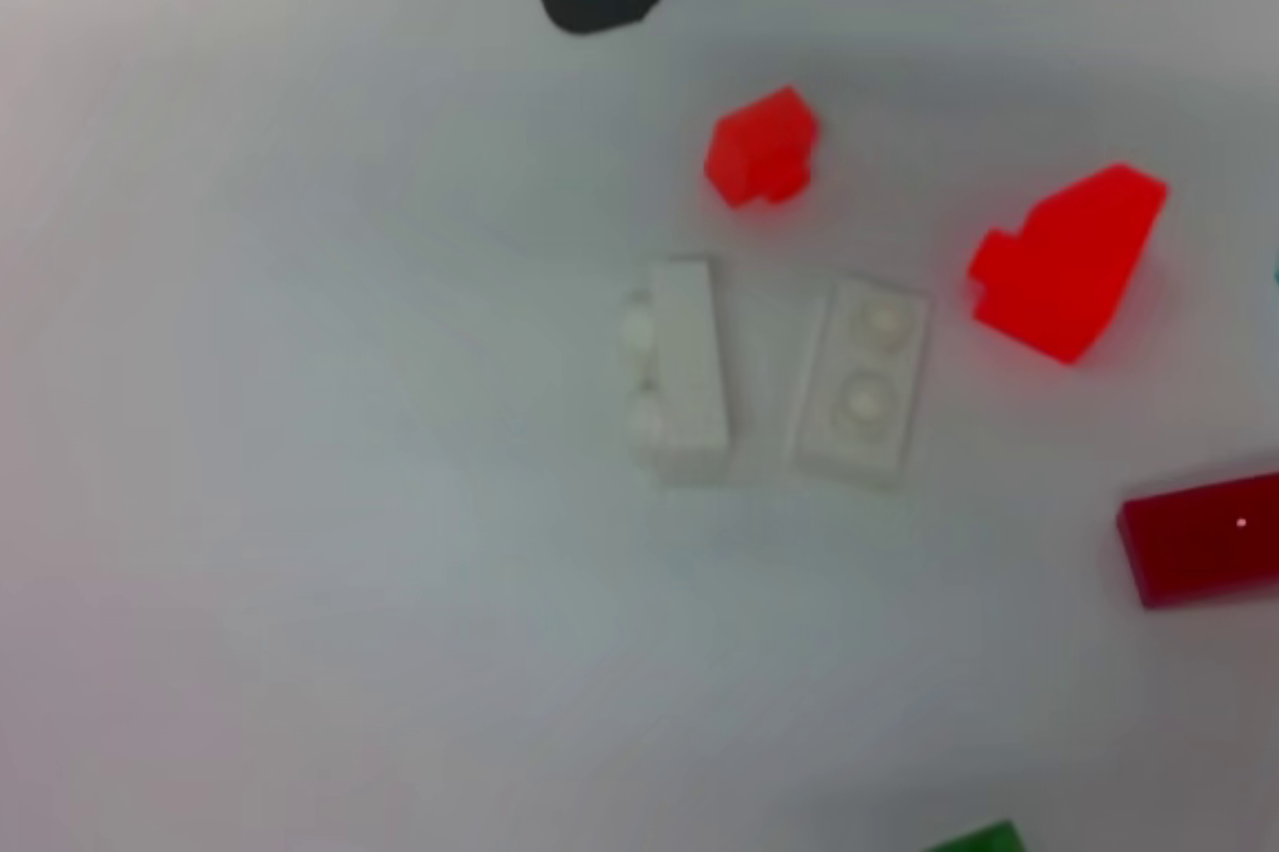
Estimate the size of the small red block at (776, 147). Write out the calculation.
Physical size ≈ 2.0 cm
Opposite edges: (709, 180), (817, 128)
Apparent size = √((817 - 709)² + (180 - 128)²) = 120 px
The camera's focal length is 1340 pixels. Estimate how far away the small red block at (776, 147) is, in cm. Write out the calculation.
Distance from the camera = focal length × physical size / apparent size = 1340 × 2.0 / 120 = 22.3 cm
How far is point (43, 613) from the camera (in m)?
0.19
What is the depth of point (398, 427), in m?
0.20
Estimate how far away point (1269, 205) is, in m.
0.24
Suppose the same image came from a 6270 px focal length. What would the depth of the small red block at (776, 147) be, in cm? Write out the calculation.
Distance from the camera = focal length × physical size / apparent size = 6270 × 2.0 / 120 = 104.5 cm
